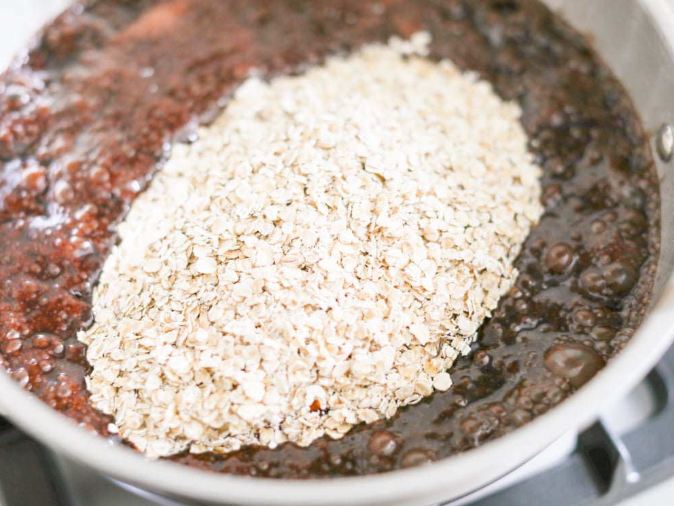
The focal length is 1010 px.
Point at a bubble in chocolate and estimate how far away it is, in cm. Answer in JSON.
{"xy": [573, 362], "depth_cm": 35.6}
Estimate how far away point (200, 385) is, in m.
0.351
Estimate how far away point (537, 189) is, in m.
0.408
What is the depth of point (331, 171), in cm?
38.0
